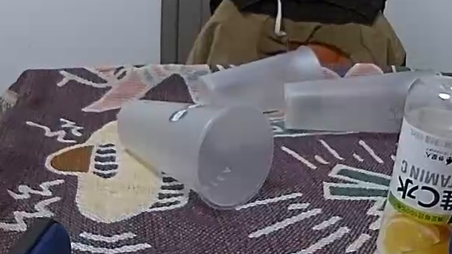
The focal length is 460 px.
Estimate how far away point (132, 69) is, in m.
0.617
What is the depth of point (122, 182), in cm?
38.9
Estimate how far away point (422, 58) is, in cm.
159.2
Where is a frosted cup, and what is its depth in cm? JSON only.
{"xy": [198, 151], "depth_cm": 33.1}
